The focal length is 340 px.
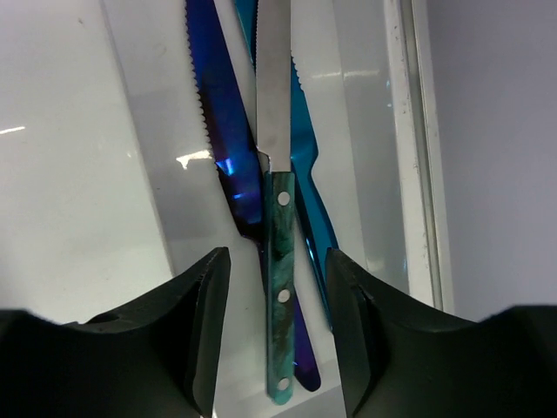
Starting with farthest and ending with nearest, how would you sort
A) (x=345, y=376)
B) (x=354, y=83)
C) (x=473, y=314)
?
(x=473, y=314) > (x=354, y=83) > (x=345, y=376)

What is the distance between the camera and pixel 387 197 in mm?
182

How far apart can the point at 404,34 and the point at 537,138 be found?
0.089 metres

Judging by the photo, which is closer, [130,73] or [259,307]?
[130,73]

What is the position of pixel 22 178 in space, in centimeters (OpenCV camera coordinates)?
(-9.6, -1.1, 12.9)

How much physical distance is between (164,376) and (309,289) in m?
0.122

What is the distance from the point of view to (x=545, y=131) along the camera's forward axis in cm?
17.3

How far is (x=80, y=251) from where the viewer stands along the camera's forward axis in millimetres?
141

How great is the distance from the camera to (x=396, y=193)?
183 millimetres

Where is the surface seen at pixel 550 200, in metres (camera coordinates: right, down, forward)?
(0.147, -0.004, 0.181)

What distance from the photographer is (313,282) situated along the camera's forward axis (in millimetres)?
182

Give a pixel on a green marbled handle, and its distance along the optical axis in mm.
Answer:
(280, 297), 165 mm

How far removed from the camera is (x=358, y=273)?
0.108 metres

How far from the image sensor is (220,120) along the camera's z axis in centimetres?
14.8

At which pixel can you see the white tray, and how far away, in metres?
[131, 104], 0.137 metres

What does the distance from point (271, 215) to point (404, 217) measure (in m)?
0.085

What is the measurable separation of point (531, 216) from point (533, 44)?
91 millimetres

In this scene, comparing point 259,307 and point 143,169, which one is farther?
point 259,307

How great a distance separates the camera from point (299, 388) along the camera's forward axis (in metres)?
0.193
